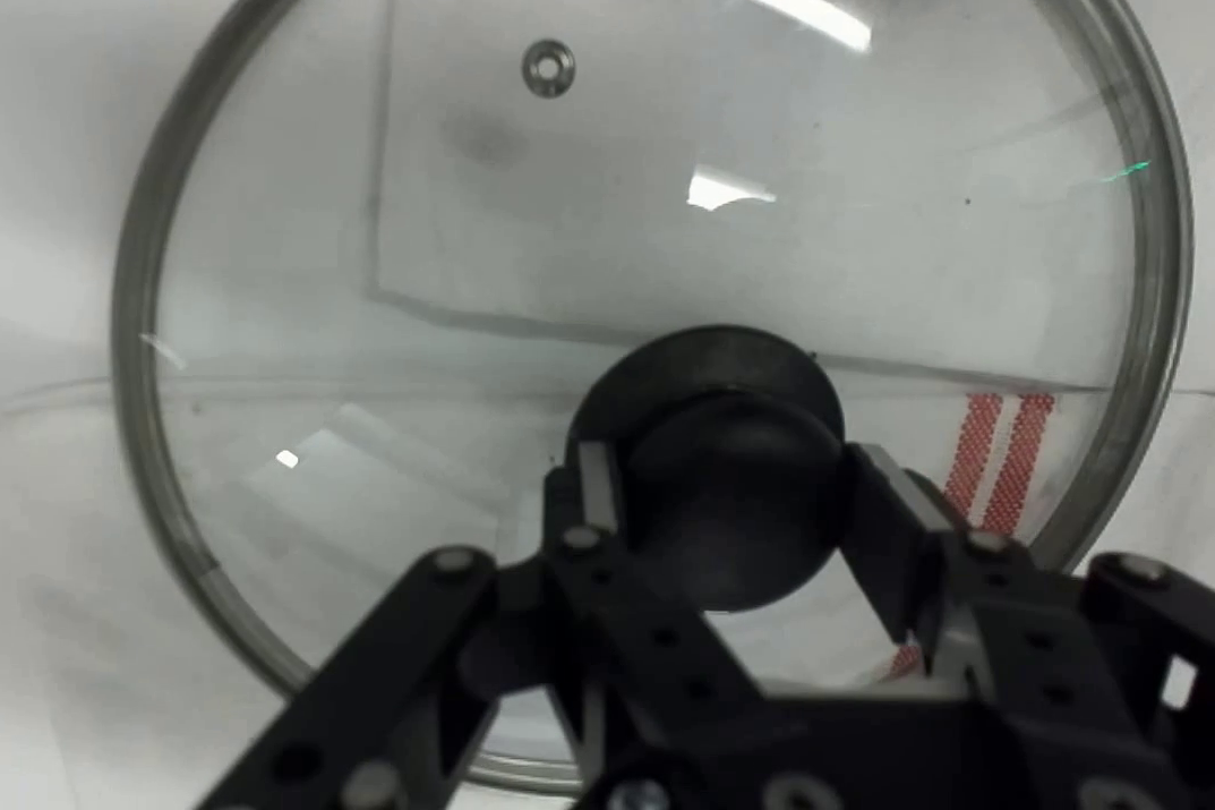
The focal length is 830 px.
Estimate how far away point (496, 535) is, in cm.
23.5
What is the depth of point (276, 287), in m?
0.203
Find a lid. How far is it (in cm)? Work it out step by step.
Position in the image: (479, 185)
Opposite edges: (114, 343), (1177, 343)
Span in pixels = 1177 − 114 = 1063 px
Real span ≈ 27.4 cm
Distance from the camera = focal length × real span ÷ span in pixels = 830 × 27.4 ÷ 1063 = 21.4 cm
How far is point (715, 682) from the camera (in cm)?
9.0
